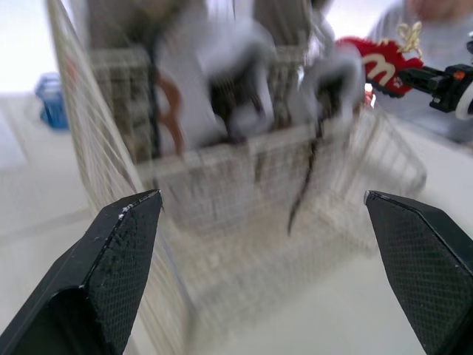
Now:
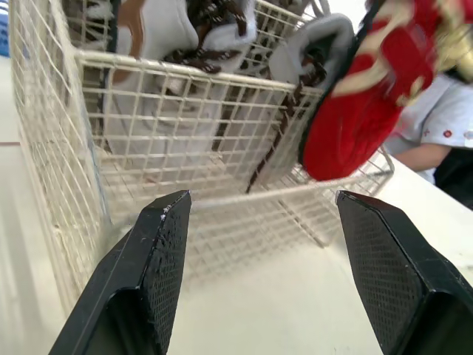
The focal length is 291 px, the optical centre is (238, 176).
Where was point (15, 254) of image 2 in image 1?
hidden
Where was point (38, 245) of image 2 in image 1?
hidden
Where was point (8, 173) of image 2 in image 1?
hidden
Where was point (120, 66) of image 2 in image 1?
[170, 170]
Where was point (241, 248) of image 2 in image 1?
[294, 274]
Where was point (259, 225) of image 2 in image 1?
[307, 248]
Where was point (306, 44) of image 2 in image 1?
[318, 85]
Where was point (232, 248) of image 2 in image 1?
[286, 275]
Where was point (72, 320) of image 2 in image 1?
on the gripper
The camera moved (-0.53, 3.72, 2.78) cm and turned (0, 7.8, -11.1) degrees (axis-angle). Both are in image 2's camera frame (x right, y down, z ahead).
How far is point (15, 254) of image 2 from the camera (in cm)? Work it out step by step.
In image 1: hidden, so can't triangulate
Depth ~ 18.2 cm
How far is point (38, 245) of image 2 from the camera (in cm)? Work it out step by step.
In image 1: hidden, so can't triangulate
Depth ~ 19.1 cm
